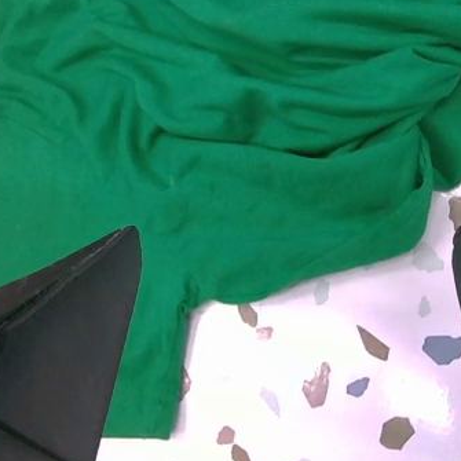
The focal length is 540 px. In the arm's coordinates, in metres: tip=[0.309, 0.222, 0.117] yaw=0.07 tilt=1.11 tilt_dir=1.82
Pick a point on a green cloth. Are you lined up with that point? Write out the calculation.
Green cloth: pixel (216, 59)
Where the gripper would land if lowered vertically: (371, 260)
Offset right in the picture: about -0.066 m
Offset up in the picture: about 0.093 m
Picture right, in the arm's axes = (cos(yaw), sin(yaw)) = (cos(0.07), sin(0.07)) = (0.998, 0.070)
Picture up, in the arm's axes = (-sin(yaw), cos(yaw)) = (-0.070, 0.998)
Move = offset right * picture right + offset up * picture up = -0.066 * (0.998, 0.070) + 0.093 * (-0.070, 0.998) = (-0.072, 0.088) m
New position = tip + move = (0.309, 0.222) + (-0.072, 0.088) = (0.237, 0.310) m
Distance to move = sqrt((-0.072)^2 + 0.088^2) = 0.114 m
Lined up (within 0.02 m)? 0.114 >= 0.02, so no
